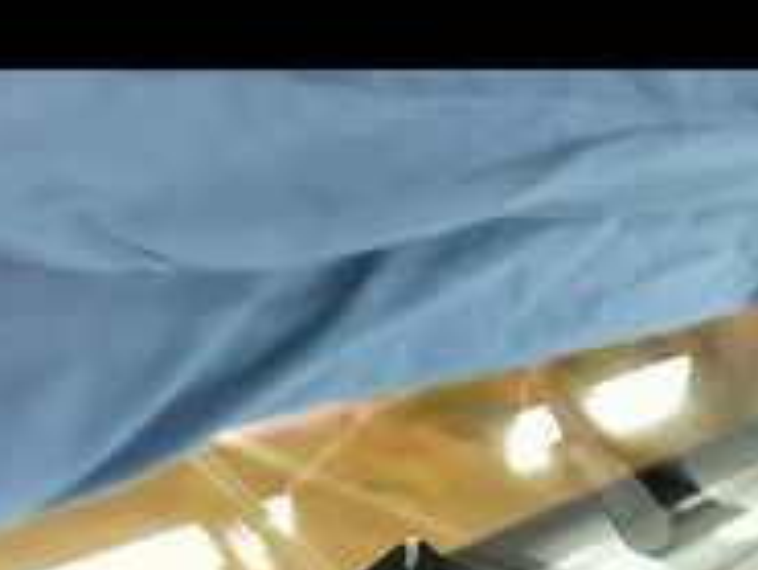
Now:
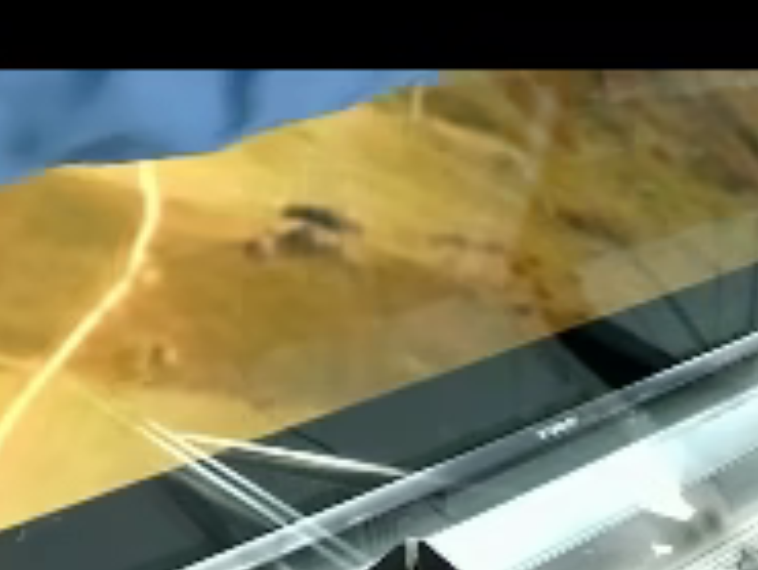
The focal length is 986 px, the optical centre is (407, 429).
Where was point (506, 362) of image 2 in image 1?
[551, 517]
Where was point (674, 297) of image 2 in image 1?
[682, 457]
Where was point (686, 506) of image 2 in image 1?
out of view
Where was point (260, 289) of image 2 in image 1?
[398, 483]
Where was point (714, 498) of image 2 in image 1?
out of view
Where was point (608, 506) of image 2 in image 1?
out of view
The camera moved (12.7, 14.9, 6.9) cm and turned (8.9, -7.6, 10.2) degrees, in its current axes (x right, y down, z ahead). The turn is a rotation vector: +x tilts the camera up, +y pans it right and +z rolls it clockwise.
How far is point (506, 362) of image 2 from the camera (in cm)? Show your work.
Same point in image 1: (551, 517)
Lens distortion: small
With the camera's turn undone = (551, 517) rotated by (-8.9, 7.6, -10.2) degrees = (721, 639)
Disparity in y = 639 - 362 = 277 px
Pixels from centre = 639 - 429 = 210 px
Depth = (focal length * move down - pixels from centre * move ahead) / disparity = (986 * 14.9 - 210 * 6.9) / 277 = (14691.4 - 1449) / 277 = 13242.4 / 277 = 47.8 cm
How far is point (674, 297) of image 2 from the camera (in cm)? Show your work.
Same point in image 1: (682, 457)
Lens distortion: small
With the camera's turn undone = (682, 457) rotated by (-8.9, 7.6, -10.2) degrees = (848, 552)
Disparity in y = 552 - 297 = 255 px
Pixels from centre = 552 - 429 = 123 px
Depth = (focal length * move down - pixels from centre * move ahead) / disparity = (986 * 14.9 - 123 * 6.9) / 255 = (14691.4 - 848.7) / 255 = 13842.7 / 255 = 54.3 cm
